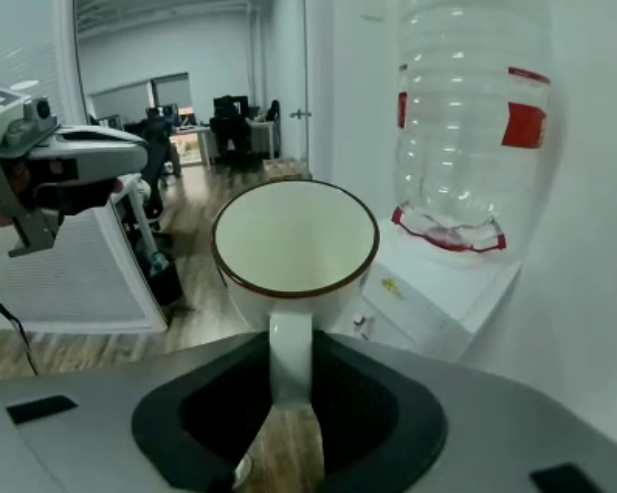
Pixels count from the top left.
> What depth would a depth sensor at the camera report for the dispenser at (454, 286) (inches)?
The z-distance from the camera to the dispenser at (454, 286) is 14.1 inches.
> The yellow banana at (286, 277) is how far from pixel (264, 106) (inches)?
I can't tell, because I don't see any yellow banana.
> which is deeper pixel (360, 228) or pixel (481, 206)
Between pixel (360, 228) and pixel (481, 206), the object deeper in the scene is pixel (481, 206).
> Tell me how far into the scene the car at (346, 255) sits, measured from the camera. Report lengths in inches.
The camera can't see the car from here.
